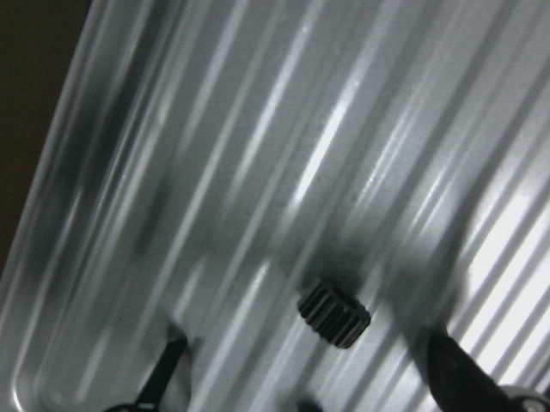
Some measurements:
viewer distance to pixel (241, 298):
14.0 centimetres
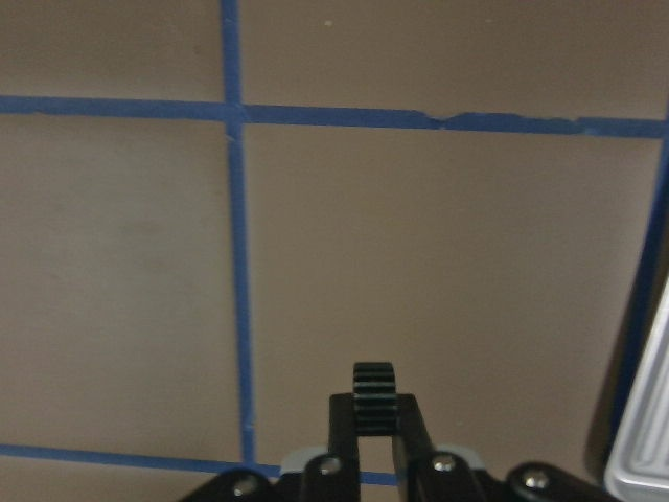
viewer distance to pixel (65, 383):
33.5 centimetres
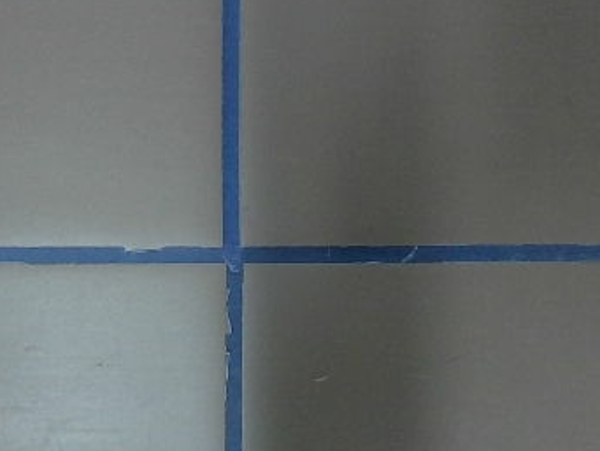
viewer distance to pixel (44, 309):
46.4 centimetres
